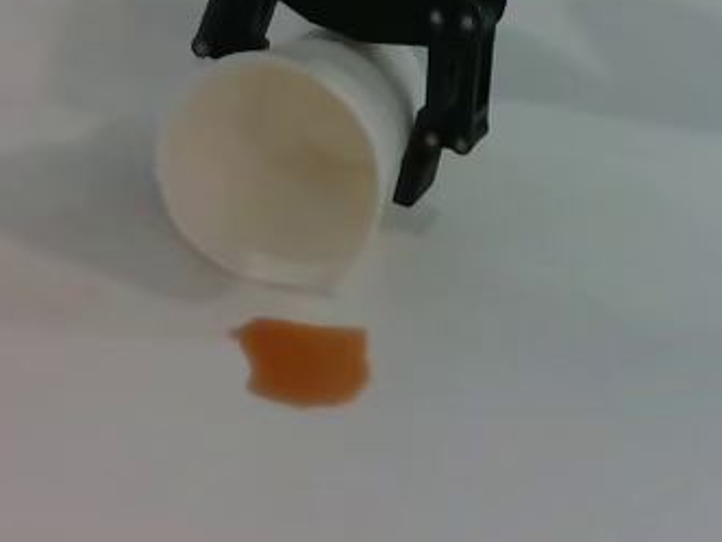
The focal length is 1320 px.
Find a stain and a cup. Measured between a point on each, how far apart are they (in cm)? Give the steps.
Stain: pixel (305, 362), depth ≈ 37.4 cm
Cup: pixel (275, 164), depth ≈ 39.8 cm
Gap across the image ≈ 5.7 cm
Depth gap = 39.8 - 37.4 = 2.4 cm
Straight-line distance = √(gap across the image² + depth gap²) = √(5.7² + 2.4²) = 6.2 cm
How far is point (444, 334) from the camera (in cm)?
39.5
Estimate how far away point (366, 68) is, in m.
0.401
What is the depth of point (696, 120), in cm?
54.1
